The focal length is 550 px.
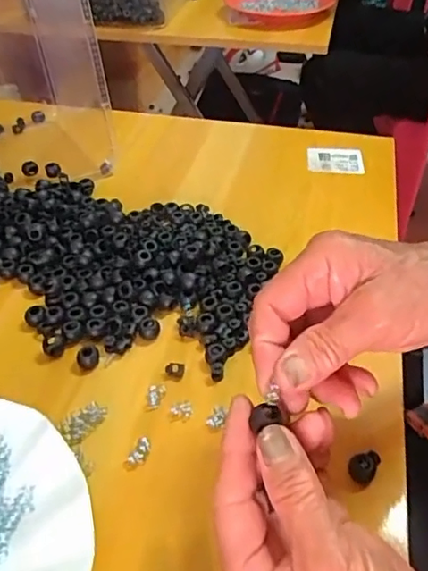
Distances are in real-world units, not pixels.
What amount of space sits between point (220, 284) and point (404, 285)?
19.4cm

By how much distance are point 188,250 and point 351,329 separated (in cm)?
21.4

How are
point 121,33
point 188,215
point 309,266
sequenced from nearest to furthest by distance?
point 309,266, point 188,215, point 121,33

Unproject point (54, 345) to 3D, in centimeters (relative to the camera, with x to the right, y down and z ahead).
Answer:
(-11.0, 3.9, 39.7)

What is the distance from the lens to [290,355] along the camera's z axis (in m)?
0.271

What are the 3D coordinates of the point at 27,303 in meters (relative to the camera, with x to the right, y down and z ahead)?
(-0.144, 0.012, 0.442)

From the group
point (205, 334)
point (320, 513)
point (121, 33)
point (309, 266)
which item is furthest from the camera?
point (121, 33)

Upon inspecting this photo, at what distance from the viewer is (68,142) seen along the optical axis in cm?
60.9

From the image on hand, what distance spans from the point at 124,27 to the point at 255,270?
0.632m

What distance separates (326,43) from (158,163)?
0.420 m

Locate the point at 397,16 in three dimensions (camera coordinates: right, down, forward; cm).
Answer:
(46.8, -68.8, 130.2)

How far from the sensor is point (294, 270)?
0.278 metres

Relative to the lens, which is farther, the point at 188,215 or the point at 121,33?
the point at 121,33

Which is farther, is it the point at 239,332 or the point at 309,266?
the point at 239,332

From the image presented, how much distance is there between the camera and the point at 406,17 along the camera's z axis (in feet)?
4.291

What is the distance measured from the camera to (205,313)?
0.412m

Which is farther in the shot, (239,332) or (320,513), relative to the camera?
(239,332)

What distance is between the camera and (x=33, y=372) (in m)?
0.396

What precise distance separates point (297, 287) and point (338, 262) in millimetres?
24

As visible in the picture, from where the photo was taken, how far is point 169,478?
0.337 m

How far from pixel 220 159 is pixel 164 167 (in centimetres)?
6.3

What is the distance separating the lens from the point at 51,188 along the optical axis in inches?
20.64

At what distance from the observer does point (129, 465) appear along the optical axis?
1.124 feet
